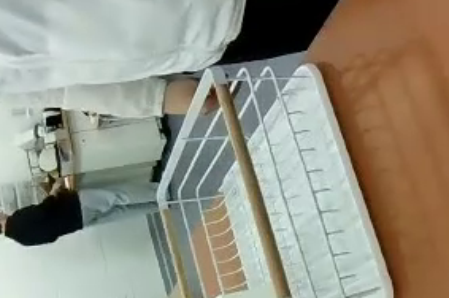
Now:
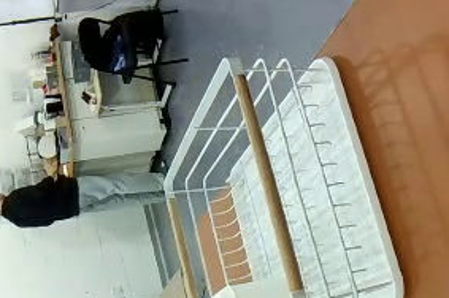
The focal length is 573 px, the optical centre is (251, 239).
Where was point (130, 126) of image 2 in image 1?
[130, 136]
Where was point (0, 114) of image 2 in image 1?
[0, 129]
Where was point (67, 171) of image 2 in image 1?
[68, 184]
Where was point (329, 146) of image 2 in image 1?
[314, 153]
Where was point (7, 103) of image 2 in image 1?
[6, 118]
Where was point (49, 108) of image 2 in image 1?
[49, 121]
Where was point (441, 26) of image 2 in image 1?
[420, 28]
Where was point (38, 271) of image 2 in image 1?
[43, 284]
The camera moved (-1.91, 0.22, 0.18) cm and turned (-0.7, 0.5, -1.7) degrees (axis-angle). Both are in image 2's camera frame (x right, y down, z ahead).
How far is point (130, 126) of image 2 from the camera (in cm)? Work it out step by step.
Same point in image 1: (130, 136)
Lens distortion: small
With the camera's turn undone = (130, 136) rotated by (0.7, -0.5, 1.7) degrees = (128, 125)
Disparity in x = 128 - 130 = -2 px, too small to triangulate
Depth: about 460.0 cm
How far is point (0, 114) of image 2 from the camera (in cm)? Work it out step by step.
Same point in image 1: (0, 129)
Lens distortion: too large to triangulate
Depth: about 510.4 cm
